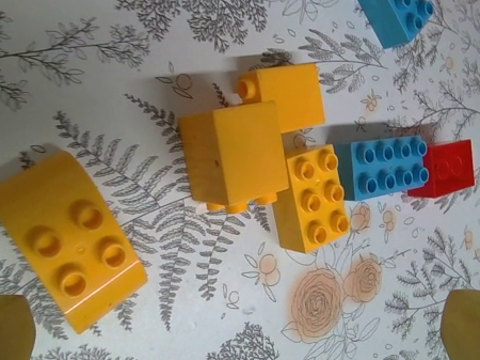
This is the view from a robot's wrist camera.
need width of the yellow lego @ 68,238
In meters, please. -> About 0.031 m, judging by the image.
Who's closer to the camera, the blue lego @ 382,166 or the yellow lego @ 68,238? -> Should be the yellow lego.
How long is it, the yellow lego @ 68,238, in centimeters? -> I'd say 6.0 cm.
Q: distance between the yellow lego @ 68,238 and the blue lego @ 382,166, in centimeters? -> 17.0 cm or so.
